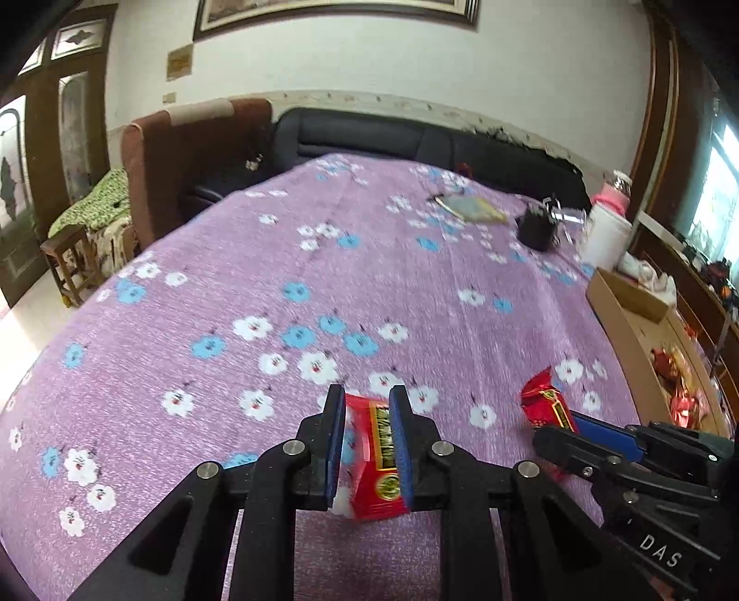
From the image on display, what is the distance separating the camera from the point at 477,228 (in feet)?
1.243

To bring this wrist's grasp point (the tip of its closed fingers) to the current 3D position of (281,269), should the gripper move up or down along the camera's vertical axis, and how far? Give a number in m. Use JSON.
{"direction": "up", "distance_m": 0.078}

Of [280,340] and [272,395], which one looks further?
[280,340]

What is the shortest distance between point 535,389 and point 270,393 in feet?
0.477

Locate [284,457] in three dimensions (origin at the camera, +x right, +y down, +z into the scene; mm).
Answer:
(-23, 40, 72)

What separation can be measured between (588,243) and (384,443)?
49.1cm

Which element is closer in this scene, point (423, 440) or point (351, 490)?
point (423, 440)

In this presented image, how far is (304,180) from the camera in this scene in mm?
412

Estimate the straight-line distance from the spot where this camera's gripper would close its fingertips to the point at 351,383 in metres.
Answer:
0.036

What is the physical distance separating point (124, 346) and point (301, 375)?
5.29 inches

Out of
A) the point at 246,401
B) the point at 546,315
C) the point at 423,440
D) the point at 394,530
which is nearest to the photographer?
the point at 423,440

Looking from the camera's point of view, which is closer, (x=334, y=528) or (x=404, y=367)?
(x=334, y=528)

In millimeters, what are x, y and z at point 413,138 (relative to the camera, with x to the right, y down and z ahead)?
(244, -906, 1206)

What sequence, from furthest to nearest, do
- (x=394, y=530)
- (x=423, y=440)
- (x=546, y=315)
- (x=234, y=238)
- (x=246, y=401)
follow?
1. (x=234, y=238)
2. (x=546, y=315)
3. (x=246, y=401)
4. (x=394, y=530)
5. (x=423, y=440)

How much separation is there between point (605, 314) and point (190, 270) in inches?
17.01

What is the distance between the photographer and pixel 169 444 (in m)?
0.114

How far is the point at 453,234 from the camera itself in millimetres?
346

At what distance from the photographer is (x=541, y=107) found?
3.444 feet

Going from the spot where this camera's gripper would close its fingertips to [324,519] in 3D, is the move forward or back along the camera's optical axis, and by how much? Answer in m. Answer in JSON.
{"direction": "back", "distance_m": 0.025}

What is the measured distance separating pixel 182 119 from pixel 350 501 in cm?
139.9

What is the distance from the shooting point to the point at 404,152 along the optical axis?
1.245 m

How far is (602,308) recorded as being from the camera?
0.802 ft

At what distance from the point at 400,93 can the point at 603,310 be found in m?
1.614

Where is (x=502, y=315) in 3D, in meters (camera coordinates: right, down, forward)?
(0.123, -0.003, 0.233)

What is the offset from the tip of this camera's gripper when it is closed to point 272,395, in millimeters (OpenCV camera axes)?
(-52, 9, 21)

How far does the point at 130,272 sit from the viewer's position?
0.646ft

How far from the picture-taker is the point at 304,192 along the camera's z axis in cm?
37.3
